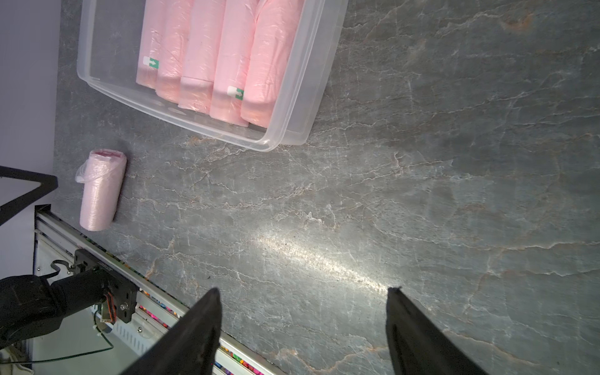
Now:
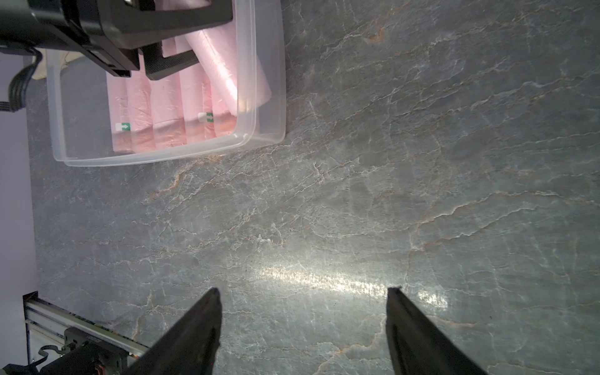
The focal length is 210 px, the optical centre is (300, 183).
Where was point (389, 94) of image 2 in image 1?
[513, 97]
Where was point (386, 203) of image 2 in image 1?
[471, 217]
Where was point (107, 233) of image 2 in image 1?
[136, 167]
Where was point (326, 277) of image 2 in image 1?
[377, 274]
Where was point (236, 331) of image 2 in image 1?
[261, 299]
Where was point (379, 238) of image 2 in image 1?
[451, 252]
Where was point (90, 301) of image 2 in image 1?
[106, 229]
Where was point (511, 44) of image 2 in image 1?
out of view
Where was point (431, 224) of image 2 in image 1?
[518, 253]
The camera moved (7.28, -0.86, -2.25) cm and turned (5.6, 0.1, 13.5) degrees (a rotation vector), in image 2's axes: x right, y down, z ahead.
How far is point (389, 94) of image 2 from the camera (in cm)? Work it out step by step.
In image 1: (513, 97)
Lens distortion: small, but non-square pixels can throw off triangulation
Depth ≈ 20.7 cm
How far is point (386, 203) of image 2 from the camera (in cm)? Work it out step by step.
In image 1: (471, 217)
Lens distortion: small
With the camera's turn undone = (471, 217) rotated by (-5.6, -0.1, -13.5) degrees = (478, 197)
Parallax in x = 478 − 386 = 92 px
Pixels from centre = 478 − 300 = 178 px
Depth = (focal length × move right − pixels from centre × move ahead) / parallax = (210 × 7.28 − 178 × (-2.25)) / 92 = (1528.8 − (-400.5)) / 92 = 1929.3 / 92 = 21.0 cm
